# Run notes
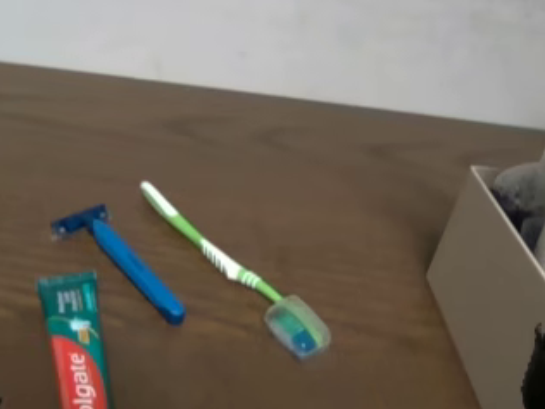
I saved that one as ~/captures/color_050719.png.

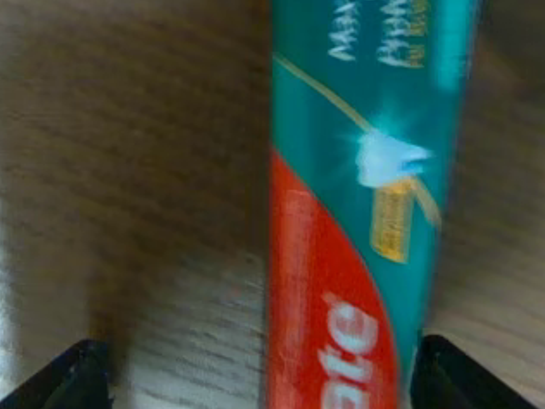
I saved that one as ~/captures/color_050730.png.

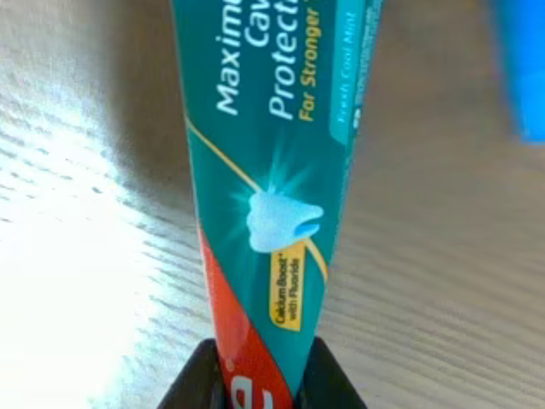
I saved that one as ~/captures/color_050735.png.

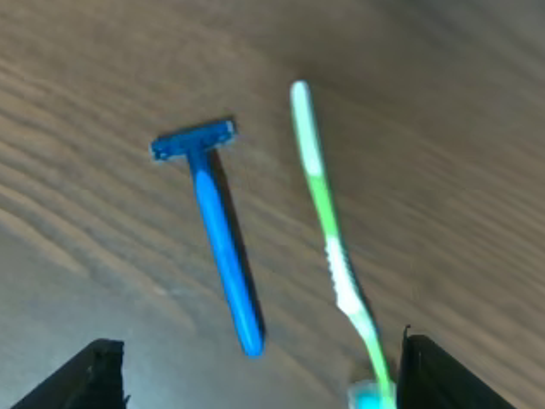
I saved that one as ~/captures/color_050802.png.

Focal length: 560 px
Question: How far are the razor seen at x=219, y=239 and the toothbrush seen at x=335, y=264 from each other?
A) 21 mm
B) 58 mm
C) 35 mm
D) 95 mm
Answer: B

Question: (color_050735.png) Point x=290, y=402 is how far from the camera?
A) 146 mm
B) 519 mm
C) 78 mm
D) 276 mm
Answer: C

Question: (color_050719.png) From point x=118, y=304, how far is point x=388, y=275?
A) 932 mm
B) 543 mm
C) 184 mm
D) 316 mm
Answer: C

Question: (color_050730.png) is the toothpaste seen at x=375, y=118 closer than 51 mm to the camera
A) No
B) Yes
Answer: A

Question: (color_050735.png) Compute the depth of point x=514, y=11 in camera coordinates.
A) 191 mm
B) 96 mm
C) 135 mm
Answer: C

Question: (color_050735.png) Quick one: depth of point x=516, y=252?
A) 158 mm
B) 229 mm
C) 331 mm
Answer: A

